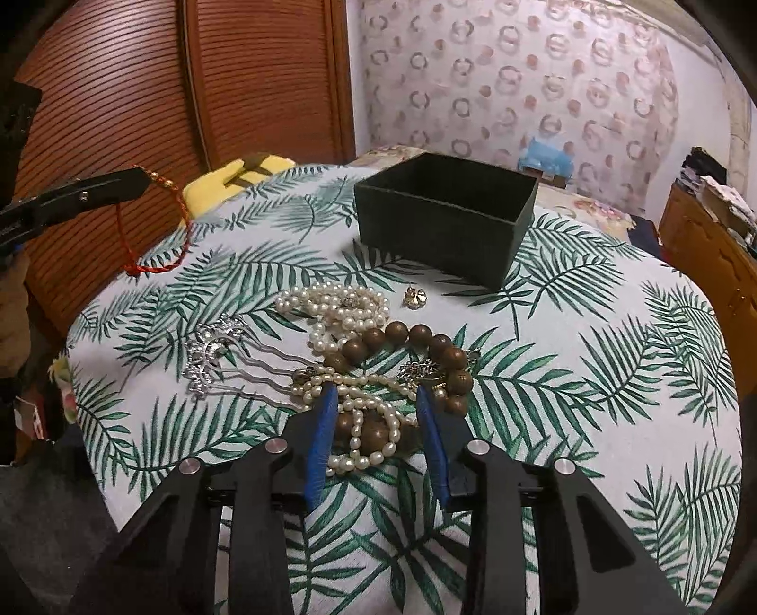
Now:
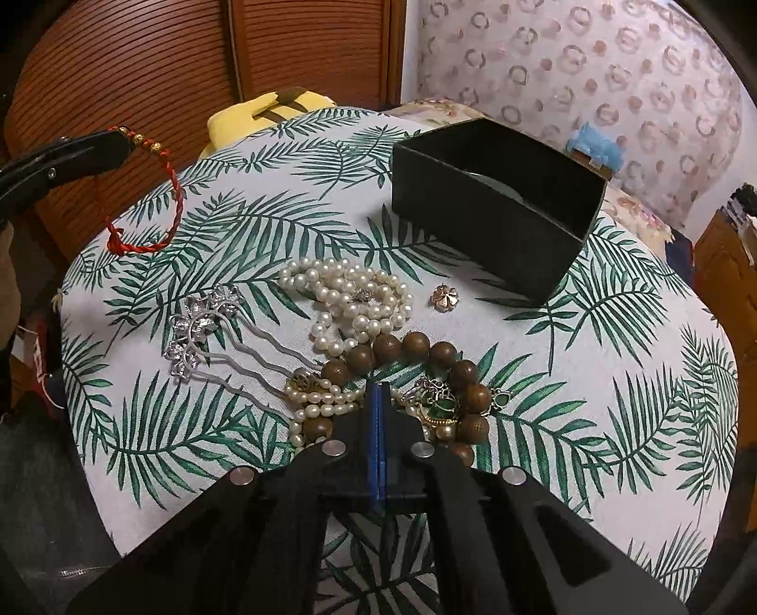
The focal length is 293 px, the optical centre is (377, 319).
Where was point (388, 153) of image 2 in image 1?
[351, 198]
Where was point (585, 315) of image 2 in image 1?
[541, 290]
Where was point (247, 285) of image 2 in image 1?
[248, 315]
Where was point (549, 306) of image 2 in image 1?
[506, 290]
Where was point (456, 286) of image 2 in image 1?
[423, 288]
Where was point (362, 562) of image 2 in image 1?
[386, 526]
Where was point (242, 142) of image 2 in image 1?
[222, 205]
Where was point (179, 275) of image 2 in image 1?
[185, 317]
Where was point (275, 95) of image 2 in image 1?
[241, 162]
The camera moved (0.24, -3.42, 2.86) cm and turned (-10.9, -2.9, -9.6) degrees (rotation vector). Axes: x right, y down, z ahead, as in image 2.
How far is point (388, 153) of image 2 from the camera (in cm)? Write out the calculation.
In image 1: (351, 198)
Lens distortion: too large to triangulate
Estimated depth ~ 26.8 cm
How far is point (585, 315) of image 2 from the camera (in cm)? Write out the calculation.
In image 1: (541, 290)
Lens distortion: too large to triangulate
Estimated depth ~ 15.9 cm
